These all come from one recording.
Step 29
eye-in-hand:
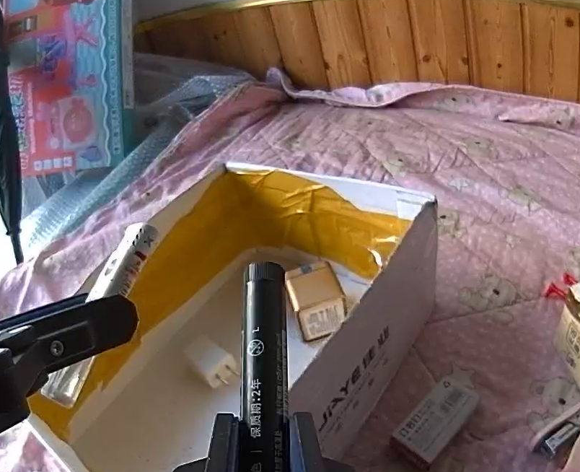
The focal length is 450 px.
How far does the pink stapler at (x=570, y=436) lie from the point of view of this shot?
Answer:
0.252 m
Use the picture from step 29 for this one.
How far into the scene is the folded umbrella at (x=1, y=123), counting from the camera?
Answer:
0.678 m
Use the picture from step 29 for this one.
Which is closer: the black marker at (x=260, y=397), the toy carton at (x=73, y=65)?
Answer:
the black marker
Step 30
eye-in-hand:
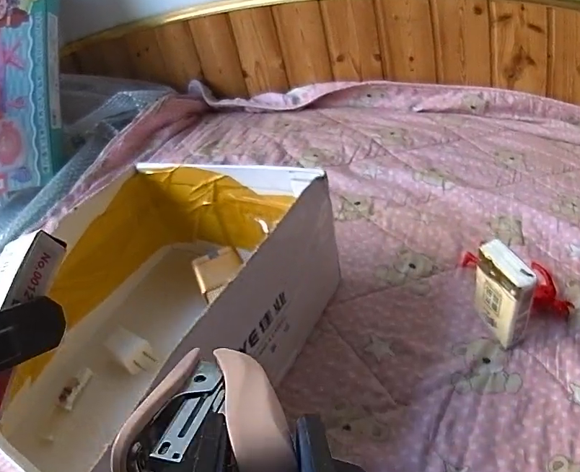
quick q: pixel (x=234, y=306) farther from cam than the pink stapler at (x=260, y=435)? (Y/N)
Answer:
Y
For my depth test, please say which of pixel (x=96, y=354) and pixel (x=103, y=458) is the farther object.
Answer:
pixel (x=96, y=354)
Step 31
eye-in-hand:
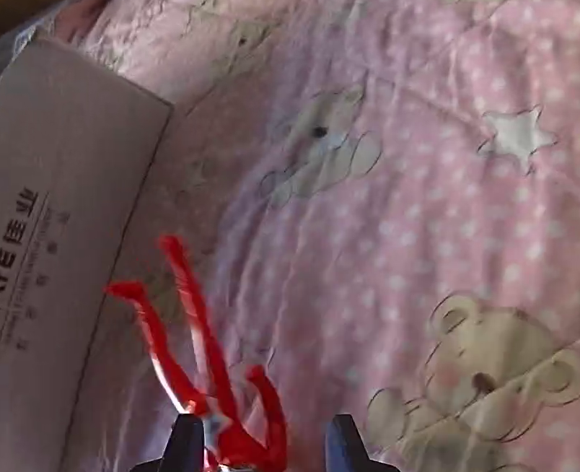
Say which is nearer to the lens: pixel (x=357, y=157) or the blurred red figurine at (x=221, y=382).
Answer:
the blurred red figurine at (x=221, y=382)
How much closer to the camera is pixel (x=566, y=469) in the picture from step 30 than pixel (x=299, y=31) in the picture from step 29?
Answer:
0.546 m
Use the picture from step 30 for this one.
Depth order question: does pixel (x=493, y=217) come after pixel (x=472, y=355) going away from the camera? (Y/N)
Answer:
Y
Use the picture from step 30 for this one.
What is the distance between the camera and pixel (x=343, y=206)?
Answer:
0.535 m
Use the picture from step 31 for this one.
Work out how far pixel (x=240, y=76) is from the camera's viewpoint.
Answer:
0.267 m
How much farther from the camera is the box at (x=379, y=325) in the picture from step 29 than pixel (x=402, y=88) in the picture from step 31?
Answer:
0.110 m
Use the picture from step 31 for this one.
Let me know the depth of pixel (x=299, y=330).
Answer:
0.161 m
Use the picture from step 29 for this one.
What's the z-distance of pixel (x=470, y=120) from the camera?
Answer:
0.657 m
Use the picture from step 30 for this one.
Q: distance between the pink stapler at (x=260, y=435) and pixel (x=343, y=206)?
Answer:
0.446 m
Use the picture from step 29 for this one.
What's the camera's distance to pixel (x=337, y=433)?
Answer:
0.273 m
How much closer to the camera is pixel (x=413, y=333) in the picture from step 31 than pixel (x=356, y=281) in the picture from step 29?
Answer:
0.309 m
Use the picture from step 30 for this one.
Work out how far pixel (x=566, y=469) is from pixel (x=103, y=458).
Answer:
0.299 m
